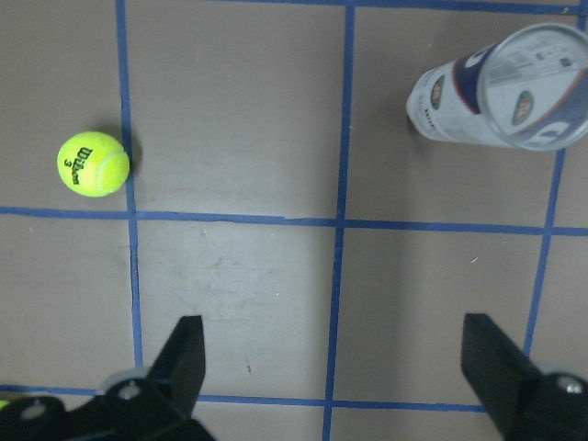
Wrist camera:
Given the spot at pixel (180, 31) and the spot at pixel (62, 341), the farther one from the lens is the spot at pixel (62, 341).
